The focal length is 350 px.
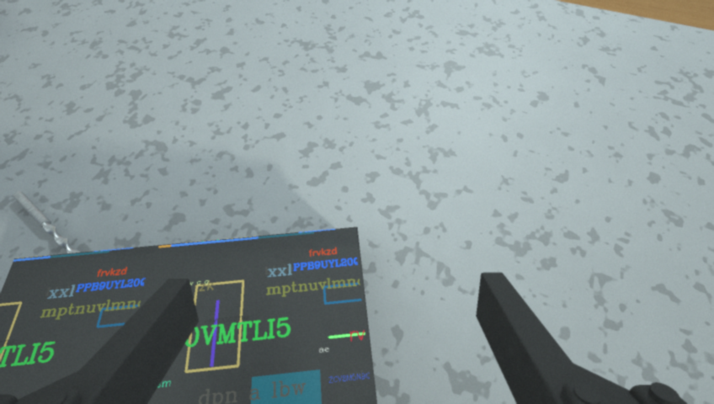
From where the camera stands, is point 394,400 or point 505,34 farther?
point 505,34

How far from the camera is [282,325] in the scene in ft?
0.49

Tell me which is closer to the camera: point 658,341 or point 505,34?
point 658,341

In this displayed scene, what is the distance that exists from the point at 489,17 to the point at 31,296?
14.11 inches

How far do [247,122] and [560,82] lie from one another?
0.23 metres

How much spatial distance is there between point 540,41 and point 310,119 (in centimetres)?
19.9

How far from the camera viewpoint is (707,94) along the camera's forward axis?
256 mm

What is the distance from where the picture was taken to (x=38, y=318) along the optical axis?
0.15 meters

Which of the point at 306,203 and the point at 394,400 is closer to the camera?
the point at 394,400

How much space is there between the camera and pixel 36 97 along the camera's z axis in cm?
25.7

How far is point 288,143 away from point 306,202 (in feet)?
0.16

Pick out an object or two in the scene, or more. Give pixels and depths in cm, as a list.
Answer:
- box (244, 334): 14.8 cm

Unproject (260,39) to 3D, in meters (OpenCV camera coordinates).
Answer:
(-0.079, -0.133, 0.289)

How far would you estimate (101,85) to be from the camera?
0.26 metres

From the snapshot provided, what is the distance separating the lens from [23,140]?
237mm

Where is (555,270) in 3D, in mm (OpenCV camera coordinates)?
(107, 37, 190)

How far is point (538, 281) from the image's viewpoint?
18.8 cm

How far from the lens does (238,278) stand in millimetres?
160
